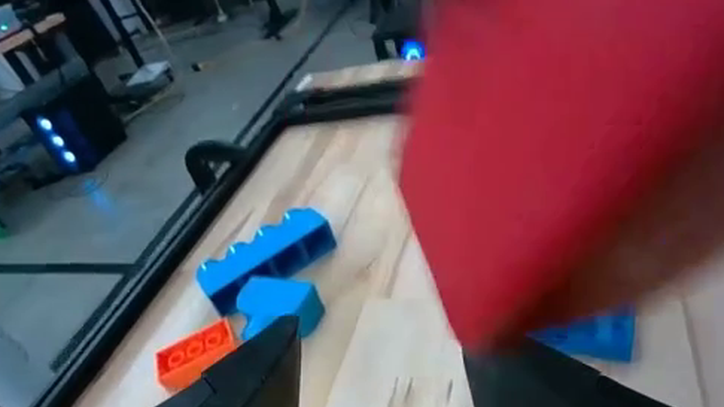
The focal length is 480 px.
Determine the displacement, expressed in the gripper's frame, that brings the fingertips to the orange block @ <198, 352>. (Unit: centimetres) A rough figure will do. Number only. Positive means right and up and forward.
-12, -15, 23

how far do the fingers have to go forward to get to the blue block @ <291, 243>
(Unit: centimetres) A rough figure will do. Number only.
32

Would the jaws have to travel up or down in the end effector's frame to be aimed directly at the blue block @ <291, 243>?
down

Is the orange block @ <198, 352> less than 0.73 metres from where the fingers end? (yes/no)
yes

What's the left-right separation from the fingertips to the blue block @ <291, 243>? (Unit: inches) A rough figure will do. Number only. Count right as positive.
-2

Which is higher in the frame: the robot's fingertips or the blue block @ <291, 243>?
the blue block @ <291, 243>

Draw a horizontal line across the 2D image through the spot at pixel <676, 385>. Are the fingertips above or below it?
above

